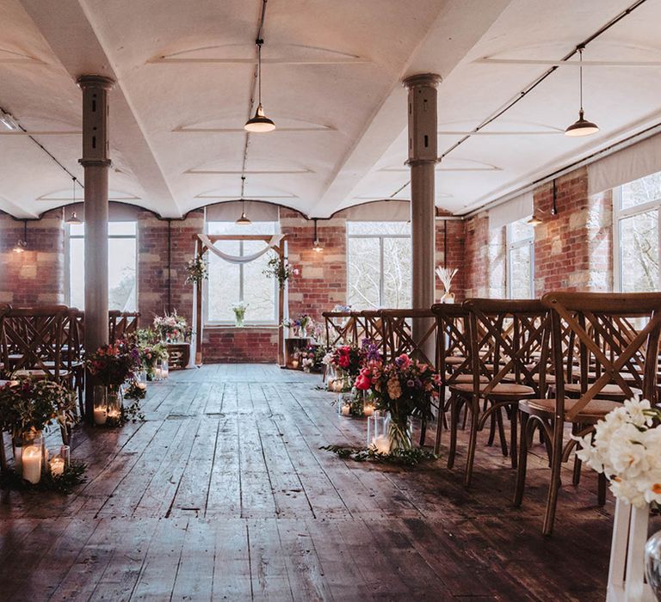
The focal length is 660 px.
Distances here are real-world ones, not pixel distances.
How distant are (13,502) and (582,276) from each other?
27.0 ft

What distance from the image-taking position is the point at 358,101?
7.08 m

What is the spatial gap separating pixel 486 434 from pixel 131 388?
11.7ft

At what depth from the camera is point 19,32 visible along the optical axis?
17.5ft

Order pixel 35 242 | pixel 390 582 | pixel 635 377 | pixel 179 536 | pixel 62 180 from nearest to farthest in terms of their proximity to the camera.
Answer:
pixel 390 582 → pixel 179 536 → pixel 635 377 → pixel 62 180 → pixel 35 242

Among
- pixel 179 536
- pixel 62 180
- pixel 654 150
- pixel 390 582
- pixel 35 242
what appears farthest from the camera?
pixel 35 242

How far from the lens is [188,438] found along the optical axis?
474cm

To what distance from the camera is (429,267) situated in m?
6.08

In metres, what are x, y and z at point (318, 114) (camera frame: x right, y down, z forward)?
(-0.15, -2.23, 7.86)

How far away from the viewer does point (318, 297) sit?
46.3 feet

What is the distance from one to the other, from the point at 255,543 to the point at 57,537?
78cm

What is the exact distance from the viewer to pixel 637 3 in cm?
518

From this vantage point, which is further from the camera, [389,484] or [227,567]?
[389,484]

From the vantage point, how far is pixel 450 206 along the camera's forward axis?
1400cm

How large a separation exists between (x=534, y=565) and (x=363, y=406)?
340cm

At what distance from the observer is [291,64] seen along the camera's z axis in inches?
251

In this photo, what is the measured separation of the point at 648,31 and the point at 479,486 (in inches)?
173

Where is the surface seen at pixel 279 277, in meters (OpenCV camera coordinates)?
(-1.03, -0.48, 13.20)

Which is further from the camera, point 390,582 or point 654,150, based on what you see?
point 654,150

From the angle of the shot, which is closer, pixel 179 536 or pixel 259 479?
pixel 179 536

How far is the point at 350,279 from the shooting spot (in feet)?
47.1

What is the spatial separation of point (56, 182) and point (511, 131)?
7.87 meters

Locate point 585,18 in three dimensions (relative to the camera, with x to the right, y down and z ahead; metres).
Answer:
(2.11, -2.34, 5.43)
